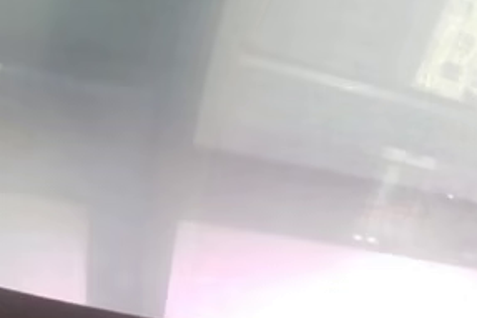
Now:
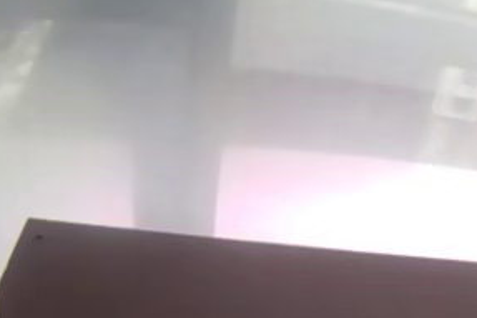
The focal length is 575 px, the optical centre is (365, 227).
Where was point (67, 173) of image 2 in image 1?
[21, 231]
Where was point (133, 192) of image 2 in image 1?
[85, 265]
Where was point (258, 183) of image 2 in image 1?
[211, 267]
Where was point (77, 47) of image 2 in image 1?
[39, 107]
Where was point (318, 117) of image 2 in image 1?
[279, 201]
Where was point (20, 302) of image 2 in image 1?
out of view
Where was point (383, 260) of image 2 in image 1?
out of view
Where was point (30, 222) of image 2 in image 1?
out of view
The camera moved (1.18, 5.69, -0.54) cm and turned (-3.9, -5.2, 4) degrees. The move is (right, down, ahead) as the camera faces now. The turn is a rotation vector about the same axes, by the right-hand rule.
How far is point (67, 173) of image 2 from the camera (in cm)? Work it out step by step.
In image 1: (21, 231)
Lens distortion: too large to triangulate
Depth by eye: about 64.5 cm
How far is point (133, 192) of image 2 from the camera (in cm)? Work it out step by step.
In image 1: (85, 265)
Lens distortion: too large to triangulate
Depth by eye: about 67.4 cm
